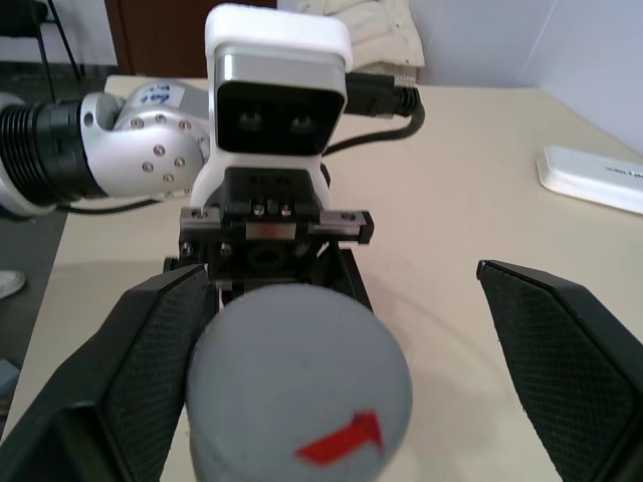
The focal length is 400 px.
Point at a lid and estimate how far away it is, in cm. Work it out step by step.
Pixel: (298, 386)
Edges: (187, 383), (411, 383)
Size in pixels = 411 - 187 = 224 px
True size ≈ 4.5 cm
Depth = focal length * true size / size in pixels = 400 * 4.5 / 224 = 8.0 cm
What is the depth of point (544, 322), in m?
0.076
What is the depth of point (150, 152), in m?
0.210
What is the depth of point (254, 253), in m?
0.158
